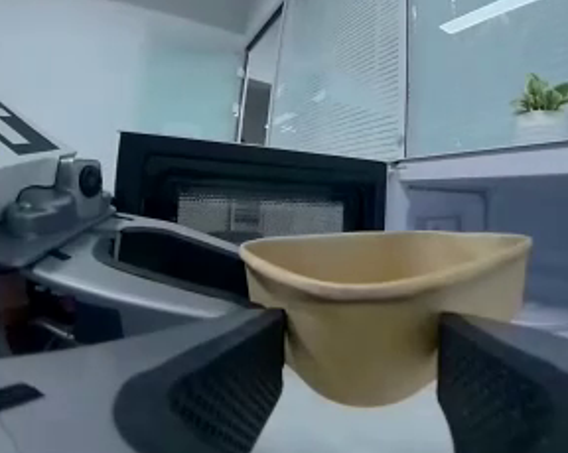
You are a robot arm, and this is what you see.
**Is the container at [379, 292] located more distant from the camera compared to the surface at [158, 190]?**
No.

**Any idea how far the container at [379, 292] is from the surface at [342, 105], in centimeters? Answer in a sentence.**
The direct distance between the container at [379, 292] and the surface at [342, 105] works out to 109.4 centimeters.

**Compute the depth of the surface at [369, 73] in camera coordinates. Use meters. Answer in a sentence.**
Seen from the camera, the surface at [369, 73] lies at a depth of 0.888 meters.

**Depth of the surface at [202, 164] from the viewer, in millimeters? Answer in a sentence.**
The estimated depth of the surface at [202, 164] from the camera is 336 millimeters.

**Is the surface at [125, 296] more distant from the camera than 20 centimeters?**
No.

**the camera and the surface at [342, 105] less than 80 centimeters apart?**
No.

